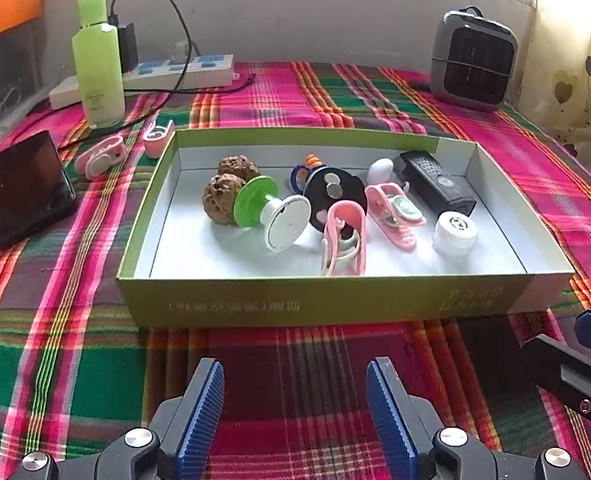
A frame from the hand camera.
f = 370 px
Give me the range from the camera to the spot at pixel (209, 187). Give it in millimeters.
214 millimeters
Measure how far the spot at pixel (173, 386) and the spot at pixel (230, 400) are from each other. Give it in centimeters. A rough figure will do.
3 centimeters
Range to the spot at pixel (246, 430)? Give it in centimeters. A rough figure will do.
13 centimeters
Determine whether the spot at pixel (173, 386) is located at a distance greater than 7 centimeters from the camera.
yes
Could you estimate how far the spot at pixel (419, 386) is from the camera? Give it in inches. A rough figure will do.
6 inches
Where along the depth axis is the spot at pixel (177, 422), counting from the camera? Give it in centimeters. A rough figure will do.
8 centimeters
